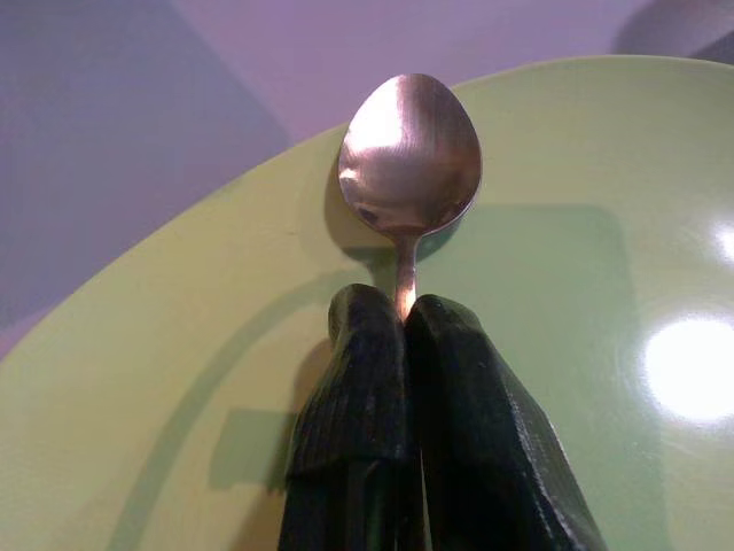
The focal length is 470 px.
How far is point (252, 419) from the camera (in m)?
0.101
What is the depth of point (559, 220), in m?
0.117
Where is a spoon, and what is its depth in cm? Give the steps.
Pixel: (411, 154)
Edge pixels: (340, 155), (454, 220)
Apparent size = √((454 − 340)² + (220 − 155)²) = 131 px
Physical size ≈ 3.6 cm
Distance from the camera = focal length × physical size / apparent size = 470 × 3.6 / 131 = 12.9 cm
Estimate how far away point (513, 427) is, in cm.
6.2
